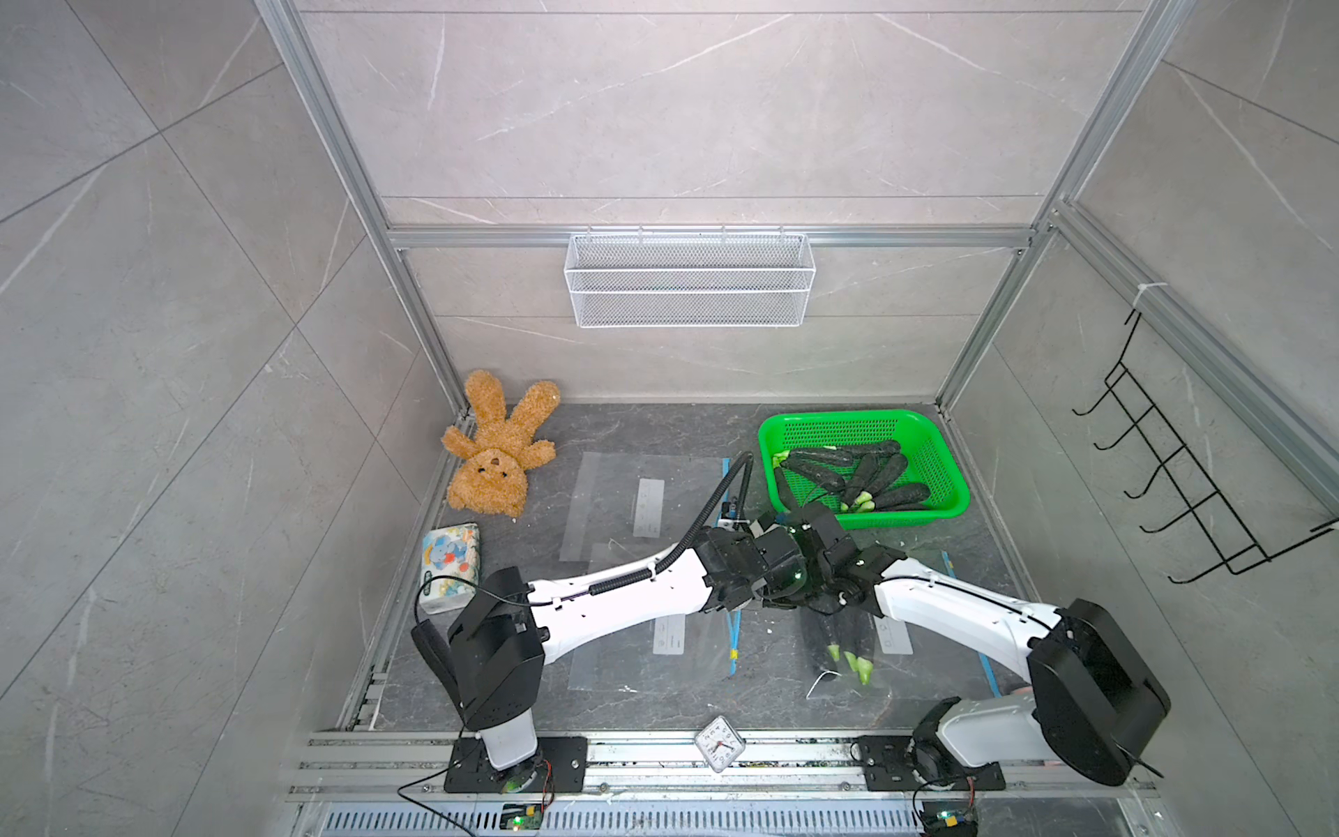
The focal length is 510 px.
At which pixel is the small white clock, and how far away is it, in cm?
(720, 744), 75.4 cm
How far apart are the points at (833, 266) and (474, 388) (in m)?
0.78
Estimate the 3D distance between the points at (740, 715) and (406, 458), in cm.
76.6
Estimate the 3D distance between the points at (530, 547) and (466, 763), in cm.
35.8
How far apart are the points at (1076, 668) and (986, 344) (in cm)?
86.6
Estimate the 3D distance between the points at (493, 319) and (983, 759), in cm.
110.5
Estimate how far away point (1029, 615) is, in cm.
48.1
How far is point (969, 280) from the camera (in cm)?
102.5
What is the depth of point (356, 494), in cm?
86.4
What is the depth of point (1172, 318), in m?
0.67
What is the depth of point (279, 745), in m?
0.73
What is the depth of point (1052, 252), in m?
0.94
